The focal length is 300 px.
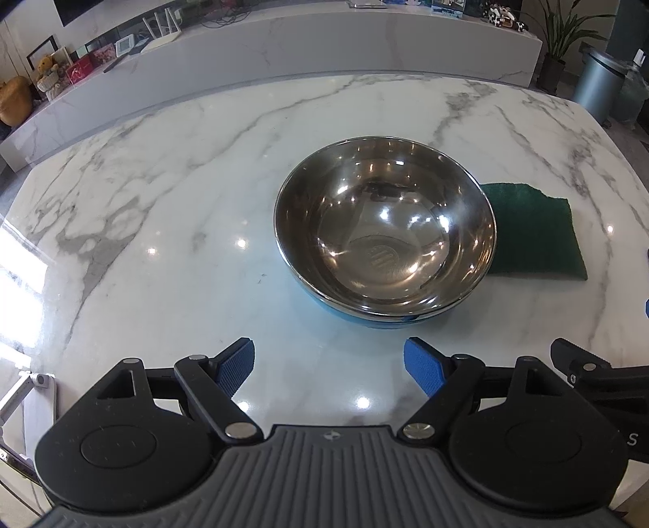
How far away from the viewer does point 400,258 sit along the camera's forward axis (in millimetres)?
183

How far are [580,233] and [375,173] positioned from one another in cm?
23.5

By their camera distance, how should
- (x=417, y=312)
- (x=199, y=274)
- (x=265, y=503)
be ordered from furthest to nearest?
(x=199, y=274), (x=417, y=312), (x=265, y=503)

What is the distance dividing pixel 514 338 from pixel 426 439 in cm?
18.3

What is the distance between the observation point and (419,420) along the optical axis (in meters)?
0.064

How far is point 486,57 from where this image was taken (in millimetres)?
1039

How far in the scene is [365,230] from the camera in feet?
0.629

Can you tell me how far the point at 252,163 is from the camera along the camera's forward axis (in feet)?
0.961

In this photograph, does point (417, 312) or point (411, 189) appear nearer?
point (417, 312)

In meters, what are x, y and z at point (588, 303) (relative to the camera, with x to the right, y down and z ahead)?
(0.235, 0.030, 0.199)

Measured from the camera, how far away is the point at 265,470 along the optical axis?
0.149ft

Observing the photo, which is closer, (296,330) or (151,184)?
(296,330)

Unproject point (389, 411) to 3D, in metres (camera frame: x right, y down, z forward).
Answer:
(0.038, 0.091, 0.178)

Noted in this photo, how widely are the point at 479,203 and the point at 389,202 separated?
6.0cm

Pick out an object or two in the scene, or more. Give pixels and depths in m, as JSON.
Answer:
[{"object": "bowl", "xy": [385, 240], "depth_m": 0.189}]

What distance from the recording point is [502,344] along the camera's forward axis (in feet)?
0.632

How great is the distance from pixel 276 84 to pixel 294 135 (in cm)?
14.5

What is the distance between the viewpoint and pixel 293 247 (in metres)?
0.165
